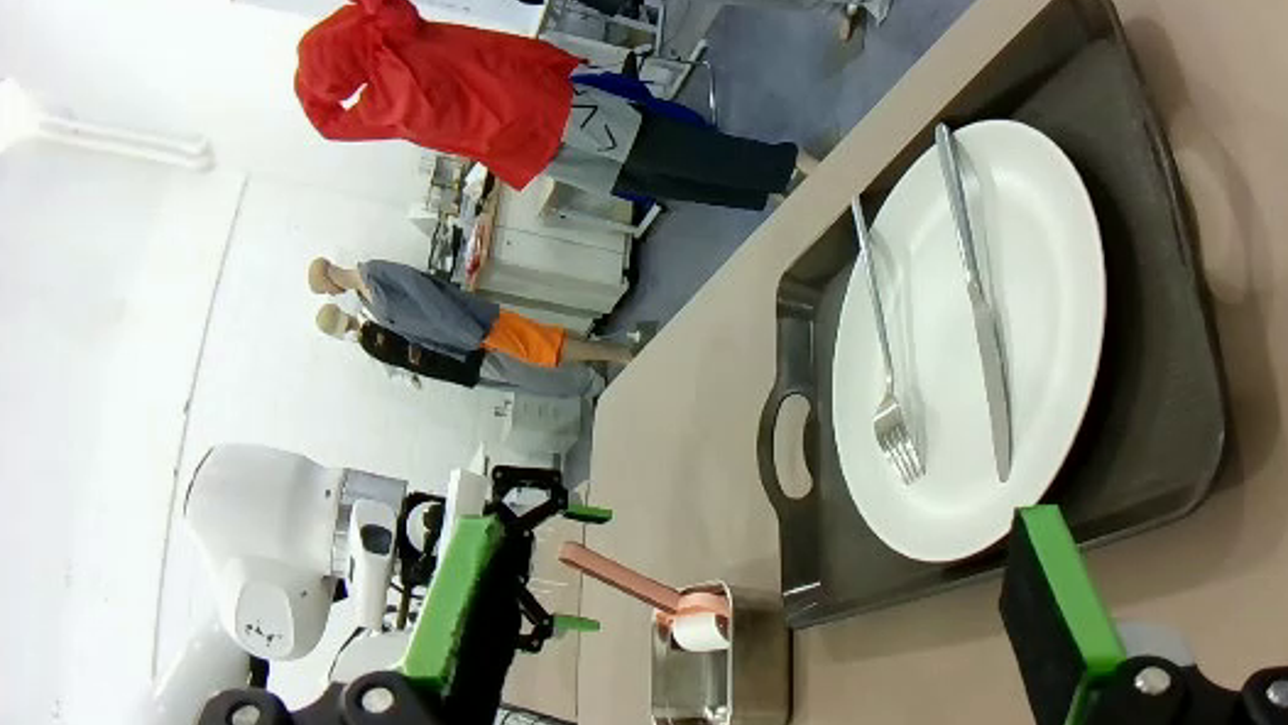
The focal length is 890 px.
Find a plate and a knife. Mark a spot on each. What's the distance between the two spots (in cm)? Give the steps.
Plate: pixel (1032, 211), depth ≈ 47.1 cm
Knife: pixel (995, 368), depth ≈ 47.2 cm
Difference across the image ≈ 8.8 cm
Depth difference = 47.2 - 47.1 = 0.1 cm
Total distance = sqrt(difference across the image^2 + depth difference^2) = sqrt(8.8^2 + 0.1^2) = 8.8 cm
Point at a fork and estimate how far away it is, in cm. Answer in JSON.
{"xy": [890, 429], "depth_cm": 54.4}
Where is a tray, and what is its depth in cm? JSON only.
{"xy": [1147, 454], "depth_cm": 37.9}
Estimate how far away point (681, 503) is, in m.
0.93
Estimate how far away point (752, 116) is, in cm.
350.8
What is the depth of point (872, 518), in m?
0.54
